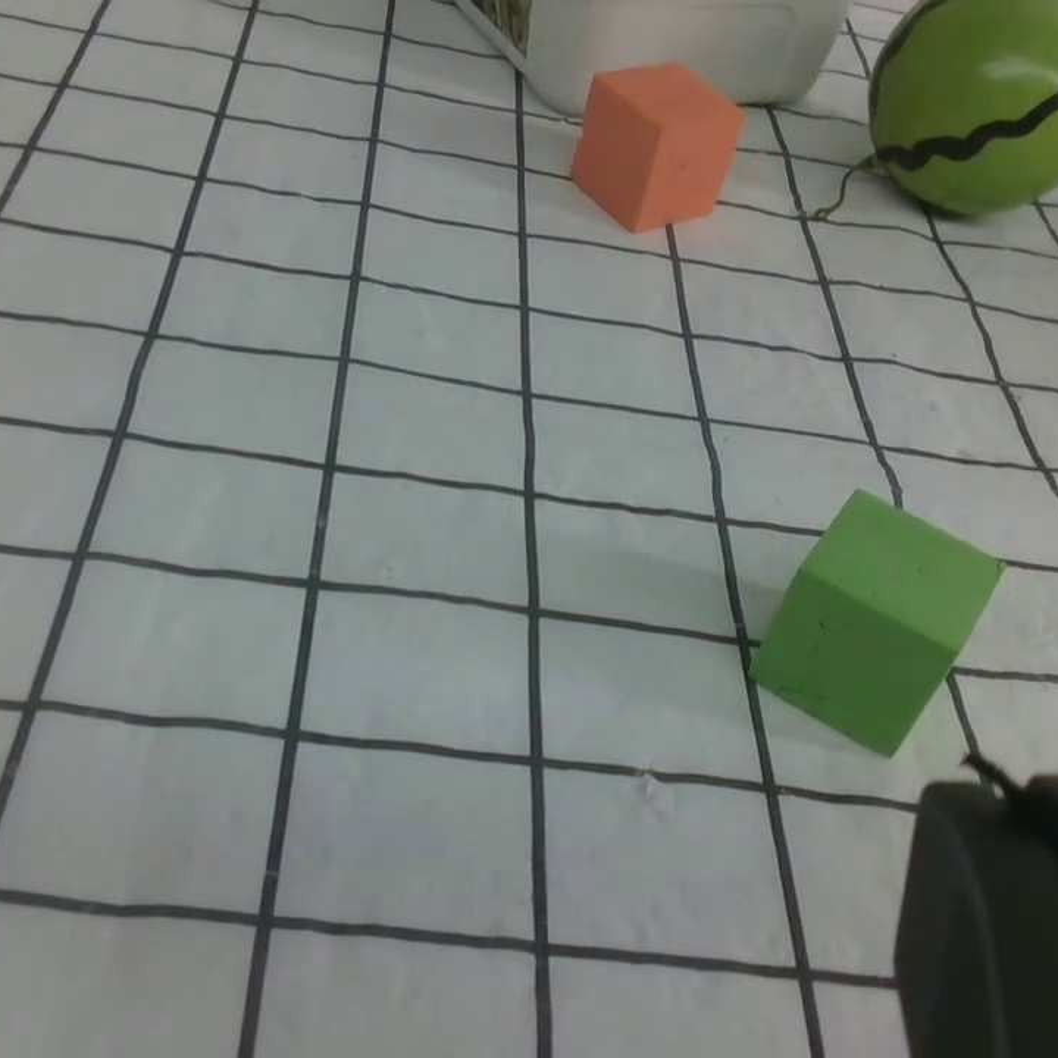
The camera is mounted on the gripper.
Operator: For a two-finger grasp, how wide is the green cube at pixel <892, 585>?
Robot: 34 mm
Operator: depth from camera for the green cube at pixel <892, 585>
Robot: 263 mm
